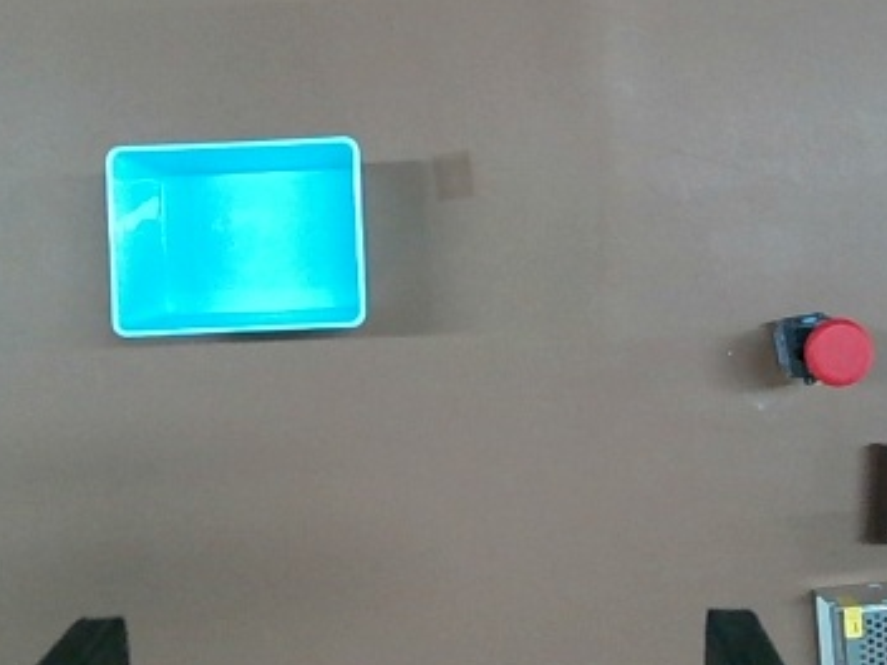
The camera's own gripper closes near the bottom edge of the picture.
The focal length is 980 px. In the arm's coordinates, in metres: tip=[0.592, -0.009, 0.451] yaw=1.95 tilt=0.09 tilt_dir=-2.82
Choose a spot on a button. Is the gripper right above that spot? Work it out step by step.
Button: pixel (832, 353)
Where the gripper would land: (466, 368)
Offset right in the image ≈ 0.209 m
Offset up in the image ≈ 0.010 m
Image right, in the arm's axes = (cos(yaw), sin(yaw)) = (cos(1.95), sin(1.95)) = (-0.370, 0.929)
Image up, in the arm's axes = (-sin(yaw), cos(yaw)) = (-0.929, -0.370)
Move = offset right * image right + offset up * image up = 0.209 * (-0.370, 0.929) + 0.010 * (-0.929, -0.370) = (-0.087, 0.190) m
New position = tip + move = (0.592, -0.009) + (-0.087, 0.190) = (0.505, 0.181) m
Distance to move = sqrt((-0.087)^2 + 0.190^2) = 0.209 m
Lined up (within 0.02 m)? 0.209 >= 0.02, so no
